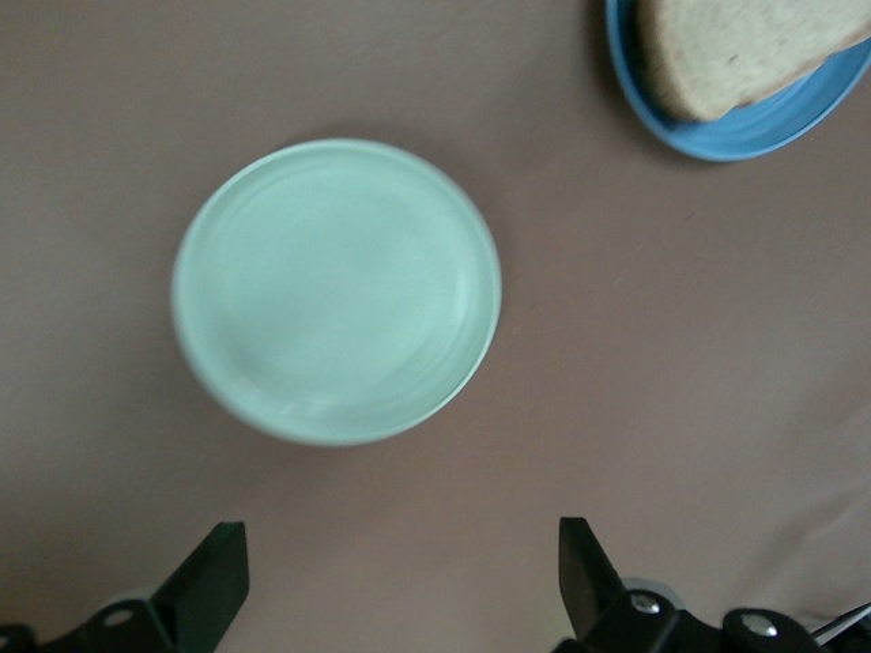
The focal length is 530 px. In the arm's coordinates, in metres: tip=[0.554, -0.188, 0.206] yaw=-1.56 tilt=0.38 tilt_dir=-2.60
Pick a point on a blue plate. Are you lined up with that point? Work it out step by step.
Blue plate: at (803, 121)
Where the gripper would land: (361, 304)
Offset right in the image ≈ 0.305 m
Offset up in the image ≈ 0.107 m
Image right, in the arm's axes = (cos(yaw), sin(yaw)) = (cos(-1.56), sin(-1.56)) = (0.011, -1.000)
Image up, in the arm's axes = (-sin(yaw), cos(yaw)) = (1.000, 0.011)
Move = offset right · image right + offset up · image up = 0.305 · (0.011, -1.000) + 0.107 · (1.000, 0.011) = (0.110, -0.304) m
Target = tip + move = (0.554, -0.188) + (0.110, -0.304) = (0.664, -0.492) m
Length of the move = √(0.110² + (-0.304)²) = 0.323 m
Lined up (within 0.02 m)? 0.323 ≥ 0.02, so no
